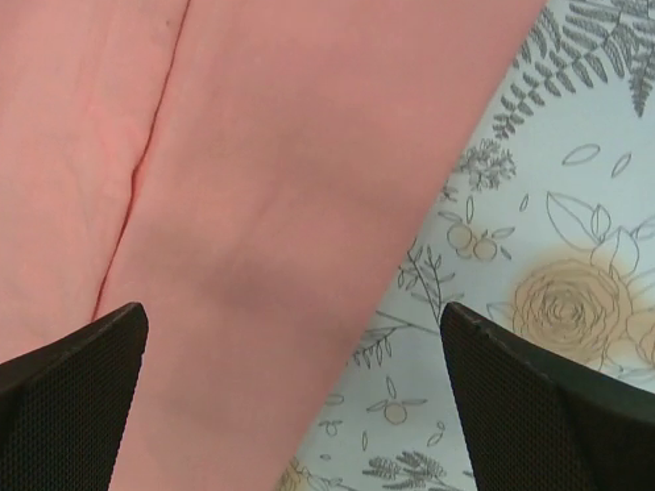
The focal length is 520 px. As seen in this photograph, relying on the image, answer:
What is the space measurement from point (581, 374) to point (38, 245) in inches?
8.71

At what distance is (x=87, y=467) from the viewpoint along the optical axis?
10.6 cm

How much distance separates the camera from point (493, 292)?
0.198m

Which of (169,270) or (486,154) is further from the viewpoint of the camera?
(169,270)

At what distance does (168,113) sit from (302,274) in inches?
3.34

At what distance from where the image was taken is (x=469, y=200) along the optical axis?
0.194m

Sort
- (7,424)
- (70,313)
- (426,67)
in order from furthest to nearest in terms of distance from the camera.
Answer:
(70,313) > (426,67) > (7,424)

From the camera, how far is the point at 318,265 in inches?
8.16

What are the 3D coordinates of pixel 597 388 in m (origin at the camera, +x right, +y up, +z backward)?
(0.045, -0.024, -0.088)

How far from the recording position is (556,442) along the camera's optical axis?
8.5cm

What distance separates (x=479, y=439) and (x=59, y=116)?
0.663ft

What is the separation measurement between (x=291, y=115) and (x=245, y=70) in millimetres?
25

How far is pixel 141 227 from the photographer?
21.6 cm

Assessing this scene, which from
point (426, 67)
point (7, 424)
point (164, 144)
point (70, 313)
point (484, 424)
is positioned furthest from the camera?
point (70, 313)

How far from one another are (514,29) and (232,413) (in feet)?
0.616

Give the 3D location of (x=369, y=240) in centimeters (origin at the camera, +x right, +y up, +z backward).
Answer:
(1.6, 0.2, -20.2)

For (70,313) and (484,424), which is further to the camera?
(70,313)

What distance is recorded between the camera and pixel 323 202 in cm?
20.2

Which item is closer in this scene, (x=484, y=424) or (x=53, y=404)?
(x=53, y=404)

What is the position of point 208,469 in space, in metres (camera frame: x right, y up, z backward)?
(-0.054, -0.103, -0.232)

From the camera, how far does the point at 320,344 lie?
0.699 ft

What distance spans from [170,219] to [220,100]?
5.3 centimetres

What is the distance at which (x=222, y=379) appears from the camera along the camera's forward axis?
0.223 m
